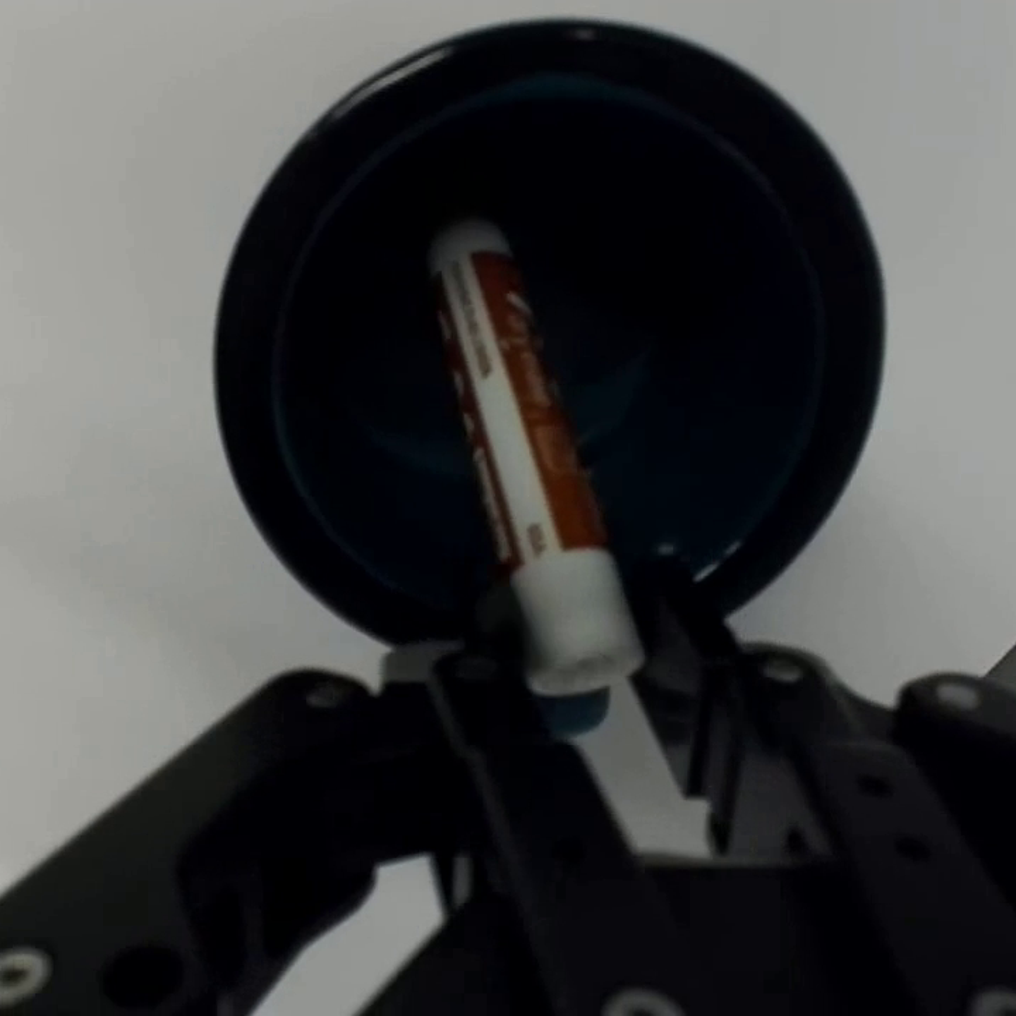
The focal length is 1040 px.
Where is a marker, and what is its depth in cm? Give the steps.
Position in the image: (508, 411)
Opposite edges: (477, 472), (575, 447)
Apparent span = sqrt((575 - 477)^2 + (472 - 447)^2) = 101 px
Actual span ≈ 1.6 cm
Depth = focal length * actual span / apparent span = 1040 * 1.6 / 101 = 16.5 cm
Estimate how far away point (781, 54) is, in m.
0.23
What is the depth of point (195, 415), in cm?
24.8
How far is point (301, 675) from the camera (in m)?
0.12
